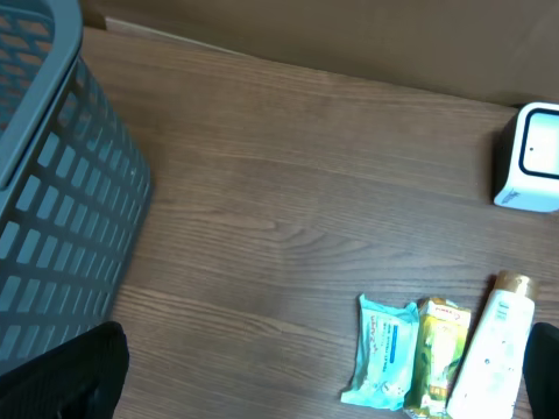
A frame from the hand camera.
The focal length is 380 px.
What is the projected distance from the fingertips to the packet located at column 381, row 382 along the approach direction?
9.0 in ahead.

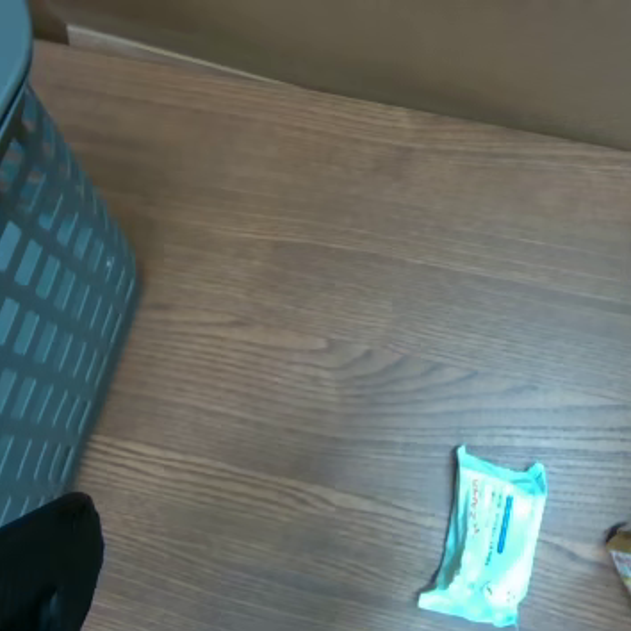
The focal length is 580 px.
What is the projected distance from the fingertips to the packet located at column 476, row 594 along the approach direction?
8.9 in ahead.

